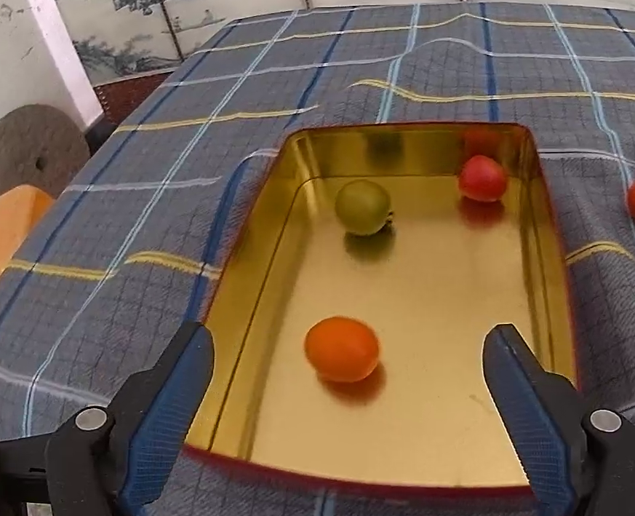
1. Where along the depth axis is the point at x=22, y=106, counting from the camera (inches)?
Around 53.1 inches.
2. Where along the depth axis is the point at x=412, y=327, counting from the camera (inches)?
Around 9.9 inches.
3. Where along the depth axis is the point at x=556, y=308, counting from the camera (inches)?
Around 7.9 inches.
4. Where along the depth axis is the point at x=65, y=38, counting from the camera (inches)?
Around 54.6 inches.
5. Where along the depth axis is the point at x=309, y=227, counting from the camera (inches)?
Around 12.7 inches.
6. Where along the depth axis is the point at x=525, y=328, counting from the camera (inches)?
Around 9.1 inches.
